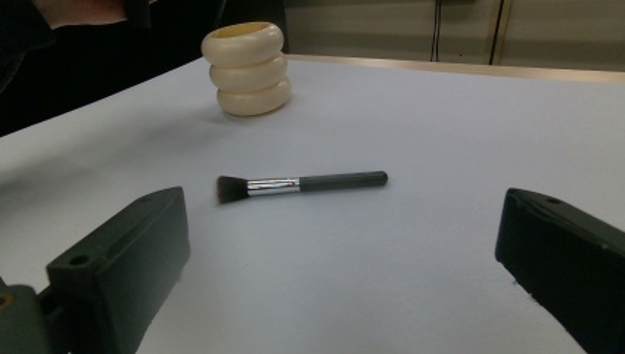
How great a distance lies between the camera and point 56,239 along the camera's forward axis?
26.9 centimetres

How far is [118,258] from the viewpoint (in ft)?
0.198

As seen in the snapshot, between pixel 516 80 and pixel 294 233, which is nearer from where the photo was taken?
pixel 294 233

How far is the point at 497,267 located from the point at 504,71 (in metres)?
0.399

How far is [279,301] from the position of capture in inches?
7.64

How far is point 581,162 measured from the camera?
257 mm

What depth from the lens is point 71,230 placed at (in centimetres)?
27.6

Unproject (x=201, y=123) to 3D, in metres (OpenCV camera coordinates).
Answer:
(-0.146, -0.070, 0.422)

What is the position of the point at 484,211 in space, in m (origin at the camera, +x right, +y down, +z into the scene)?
(0.123, 0.025, 0.229)

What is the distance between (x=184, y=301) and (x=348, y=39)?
5.275 feet

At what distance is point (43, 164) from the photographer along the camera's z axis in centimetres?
38.6

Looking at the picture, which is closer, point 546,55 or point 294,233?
point 294,233

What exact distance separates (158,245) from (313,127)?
0.307 m

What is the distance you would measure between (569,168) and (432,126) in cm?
12.3

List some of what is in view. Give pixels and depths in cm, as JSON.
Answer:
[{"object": "cream ribbed holder", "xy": [248, 70], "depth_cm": 38.0}, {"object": "black-handled makeup brush", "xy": [302, 183], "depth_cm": 27.2}]

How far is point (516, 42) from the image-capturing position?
4.269ft

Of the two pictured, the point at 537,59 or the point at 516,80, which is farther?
the point at 537,59

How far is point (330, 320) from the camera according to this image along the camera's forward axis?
0.179 m
